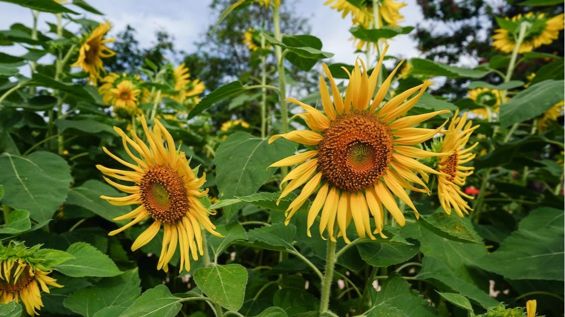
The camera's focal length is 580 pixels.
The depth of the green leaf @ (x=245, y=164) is 80.0 centimetres.
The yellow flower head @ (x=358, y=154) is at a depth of 66.2 centimetres.
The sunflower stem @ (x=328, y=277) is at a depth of 69.6 centimetres.
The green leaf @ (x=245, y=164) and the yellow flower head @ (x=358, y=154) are 19.4 centimetres apart.
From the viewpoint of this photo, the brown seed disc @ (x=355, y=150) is 66.2 centimetres away.
